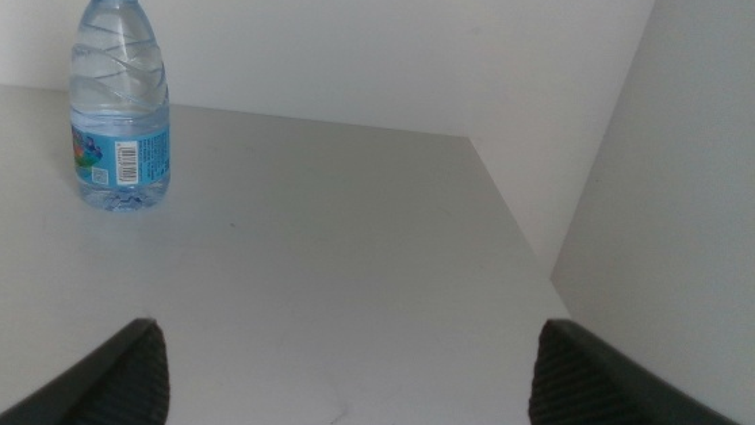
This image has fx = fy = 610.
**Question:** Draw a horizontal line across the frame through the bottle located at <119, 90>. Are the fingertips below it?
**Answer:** yes

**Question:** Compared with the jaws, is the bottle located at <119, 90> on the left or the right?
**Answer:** left

